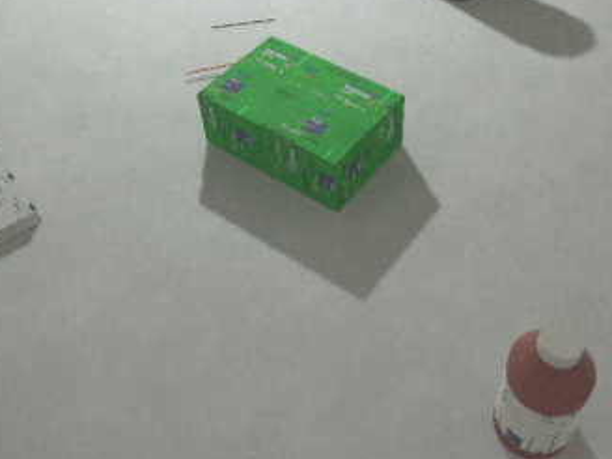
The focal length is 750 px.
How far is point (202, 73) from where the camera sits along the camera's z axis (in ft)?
2.928

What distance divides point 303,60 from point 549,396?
1.440ft

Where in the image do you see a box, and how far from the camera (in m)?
(303, 120), 0.730 m

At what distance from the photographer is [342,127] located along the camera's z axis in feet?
2.365

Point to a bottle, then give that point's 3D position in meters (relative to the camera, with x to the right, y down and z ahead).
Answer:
(543, 390), at (0.163, 0.110, 0.511)

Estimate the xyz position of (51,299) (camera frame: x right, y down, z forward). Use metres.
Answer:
(-0.228, 0.061, 0.706)

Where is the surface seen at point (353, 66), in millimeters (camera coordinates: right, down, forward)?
(57, -198, 886)

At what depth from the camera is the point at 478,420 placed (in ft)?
1.986

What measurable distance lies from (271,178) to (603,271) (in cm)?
34.2

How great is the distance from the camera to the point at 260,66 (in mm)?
786

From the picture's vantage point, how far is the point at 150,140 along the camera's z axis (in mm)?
826

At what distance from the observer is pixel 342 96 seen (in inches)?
29.51

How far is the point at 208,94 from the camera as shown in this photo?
762 millimetres

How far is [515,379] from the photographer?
1.721 feet
